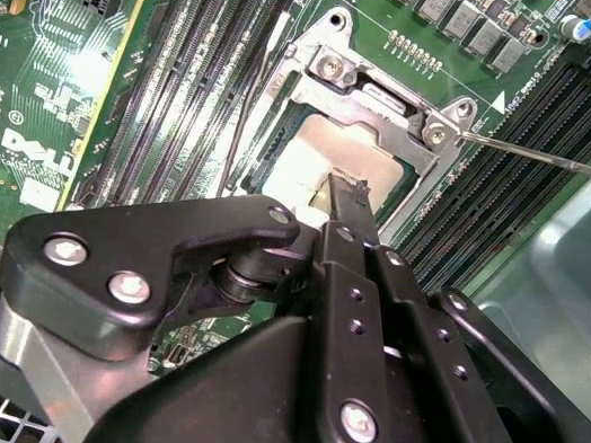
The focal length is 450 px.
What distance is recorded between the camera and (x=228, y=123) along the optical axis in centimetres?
16.4

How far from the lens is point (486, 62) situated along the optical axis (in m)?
0.154

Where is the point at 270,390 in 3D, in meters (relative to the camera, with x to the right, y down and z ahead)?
(-0.004, 0.026, 0.069)

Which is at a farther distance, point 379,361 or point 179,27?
point 179,27

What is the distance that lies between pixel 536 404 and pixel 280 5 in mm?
133

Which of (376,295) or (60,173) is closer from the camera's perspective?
(376,295)

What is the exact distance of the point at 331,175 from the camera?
0.163 metres

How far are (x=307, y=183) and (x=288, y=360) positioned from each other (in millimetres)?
100

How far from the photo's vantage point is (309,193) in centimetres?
17.0

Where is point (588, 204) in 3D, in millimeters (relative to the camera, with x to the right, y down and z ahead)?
(119, -7, 177)

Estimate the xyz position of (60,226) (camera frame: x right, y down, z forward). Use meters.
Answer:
(-0.039, 0.001, 0.075)

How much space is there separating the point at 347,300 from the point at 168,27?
0.111m

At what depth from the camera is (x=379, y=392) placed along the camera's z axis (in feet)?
0.226

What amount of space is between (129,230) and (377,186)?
10.8cm

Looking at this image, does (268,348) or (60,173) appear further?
(60,173)

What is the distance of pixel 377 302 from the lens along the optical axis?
0.308 ft

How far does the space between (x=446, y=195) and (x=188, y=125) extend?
0.104 m

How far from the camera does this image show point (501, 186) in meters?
0.176

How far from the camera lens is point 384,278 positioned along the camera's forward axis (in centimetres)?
11.2

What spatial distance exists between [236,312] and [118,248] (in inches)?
1.56

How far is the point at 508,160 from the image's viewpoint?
171mm

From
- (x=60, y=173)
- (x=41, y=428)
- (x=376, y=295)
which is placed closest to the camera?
(x=376, y=295)

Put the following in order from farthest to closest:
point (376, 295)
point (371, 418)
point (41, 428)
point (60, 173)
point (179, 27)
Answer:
point (41, 428) > point (60, 173) > point (179, 27) > point (376, 295) > point (371, 418)
